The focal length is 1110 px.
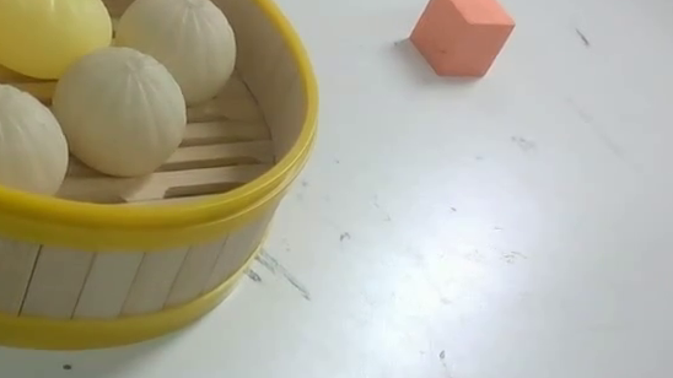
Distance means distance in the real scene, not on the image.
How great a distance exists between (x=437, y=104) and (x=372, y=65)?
4.1 cm

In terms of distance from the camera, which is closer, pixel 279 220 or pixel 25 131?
pixel 25 131

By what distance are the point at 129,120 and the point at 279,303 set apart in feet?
0.325

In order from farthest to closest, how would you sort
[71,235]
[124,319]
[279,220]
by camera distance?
[279,220] → [124,319] → [71,235]

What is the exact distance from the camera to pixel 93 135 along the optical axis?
40.5 centimetres

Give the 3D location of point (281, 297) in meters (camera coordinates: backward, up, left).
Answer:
(-0.452, -0.044, 0.022)

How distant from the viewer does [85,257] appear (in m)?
0.355

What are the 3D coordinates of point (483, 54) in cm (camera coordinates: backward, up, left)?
(-64.6, 7.4, -8.0)

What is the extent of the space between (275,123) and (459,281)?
114 millimetres

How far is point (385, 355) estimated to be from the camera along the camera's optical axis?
0.453 meters

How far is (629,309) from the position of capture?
0.550 metres

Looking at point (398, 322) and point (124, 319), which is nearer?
point (124, 319)

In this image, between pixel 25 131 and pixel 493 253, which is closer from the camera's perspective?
pixel 25 131

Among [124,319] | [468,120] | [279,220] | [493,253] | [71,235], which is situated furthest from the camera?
[468,120]

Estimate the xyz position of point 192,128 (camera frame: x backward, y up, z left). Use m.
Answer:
(-0.458, 0.025, 0.059)

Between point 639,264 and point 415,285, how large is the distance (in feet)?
0.481

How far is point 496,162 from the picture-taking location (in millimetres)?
599

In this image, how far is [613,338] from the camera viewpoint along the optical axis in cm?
52.7

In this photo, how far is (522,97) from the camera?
66.3 cm

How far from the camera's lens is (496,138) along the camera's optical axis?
616mm

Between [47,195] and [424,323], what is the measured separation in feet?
0.591

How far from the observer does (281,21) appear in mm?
479

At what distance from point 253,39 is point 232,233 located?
126mm
